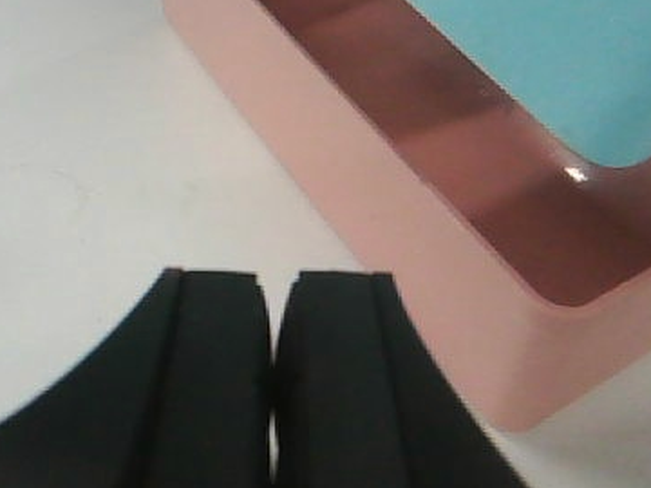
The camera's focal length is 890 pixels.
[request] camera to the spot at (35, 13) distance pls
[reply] Depth: 429 millimetres.
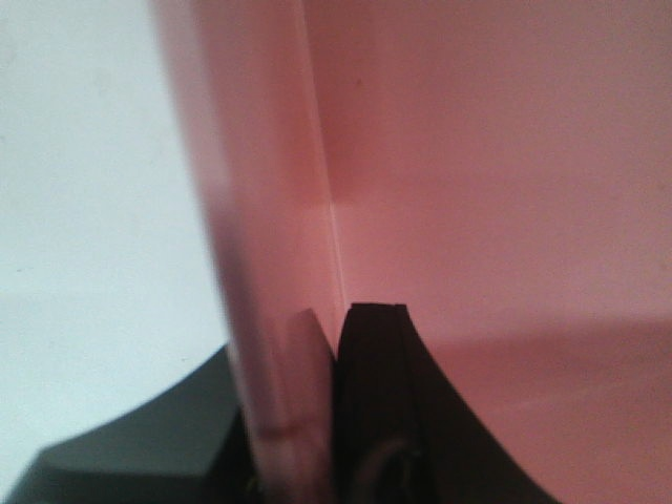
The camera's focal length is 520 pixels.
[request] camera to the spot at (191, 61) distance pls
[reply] Depth: 153 millimetres.
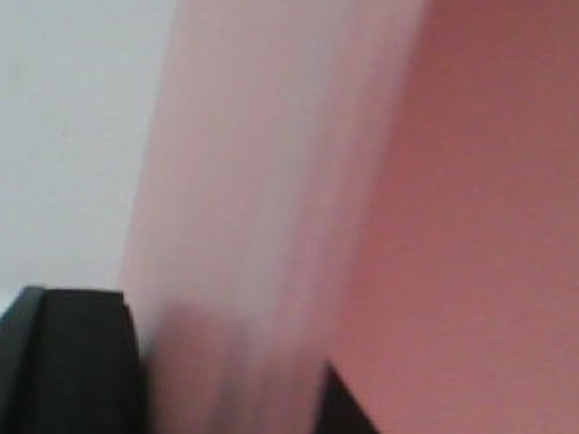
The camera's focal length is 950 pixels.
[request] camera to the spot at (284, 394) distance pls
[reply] Depth: 97 millimetres.
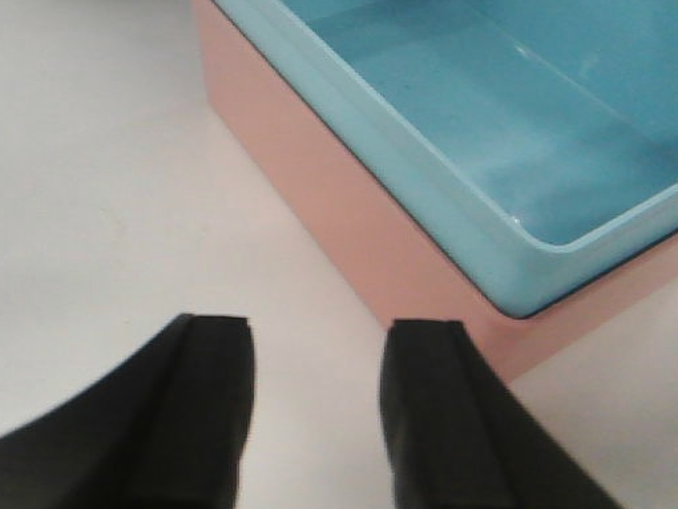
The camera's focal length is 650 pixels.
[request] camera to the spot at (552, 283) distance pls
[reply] Depth: 243 millimetres.
